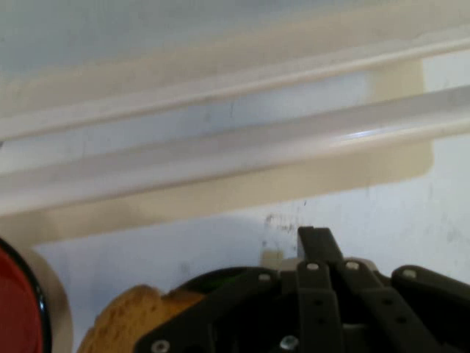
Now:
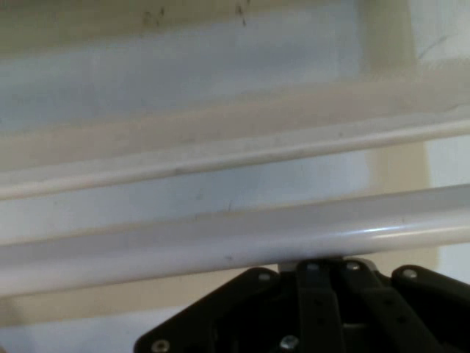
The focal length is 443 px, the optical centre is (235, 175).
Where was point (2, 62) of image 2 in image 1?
out of view
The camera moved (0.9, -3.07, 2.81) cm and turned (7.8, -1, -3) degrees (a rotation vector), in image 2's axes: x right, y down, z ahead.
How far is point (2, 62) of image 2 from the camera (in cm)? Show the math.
In image 1: out of view, so can't triangulate
Estimated depth ≈ 33.9 cm
